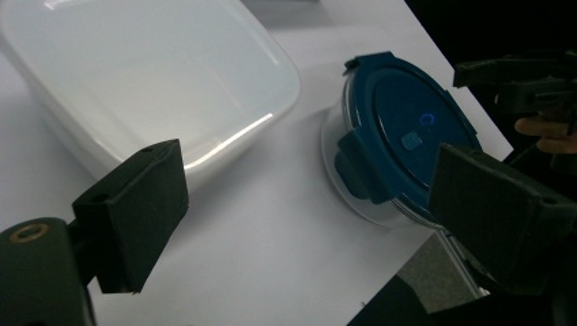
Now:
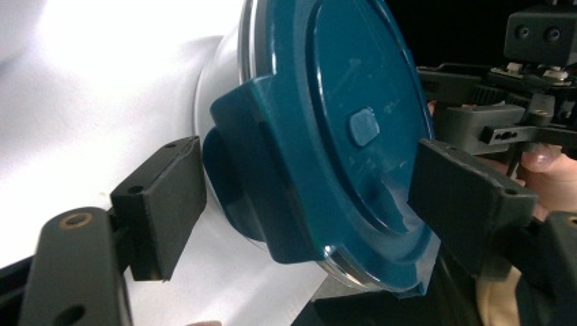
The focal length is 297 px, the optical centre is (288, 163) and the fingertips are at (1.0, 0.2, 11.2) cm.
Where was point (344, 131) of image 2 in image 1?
[399, 145]
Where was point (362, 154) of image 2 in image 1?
[411, 154]
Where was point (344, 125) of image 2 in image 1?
[398, 142]
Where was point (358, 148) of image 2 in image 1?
[408, 152]
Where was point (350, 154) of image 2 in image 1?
[404, 155]
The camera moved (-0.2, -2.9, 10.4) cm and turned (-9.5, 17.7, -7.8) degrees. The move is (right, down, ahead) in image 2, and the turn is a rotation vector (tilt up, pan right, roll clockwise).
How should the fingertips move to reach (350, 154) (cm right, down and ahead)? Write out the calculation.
In image 1: (404, 155)
Lens distortion: small, but there's too little parallax to triangulate reliably
Depth ≈ 9.0 cm
Right of the camera = (x − centre x) × depth / focal length = (350 − 288) × 9.0 / 297 = 1.9 cm
Down from the camera = (y − centre y) × depth / focal length = (154 − 163) × 9.0 / 297 = -0.3 cm
Offset = (right, down, depth) − fingertips = (1.9, -0.3, 9.0) − (1.0, 0.2, 11.2) = (0.9, -0.5, -2.2) cm
Between the fingers? maybe
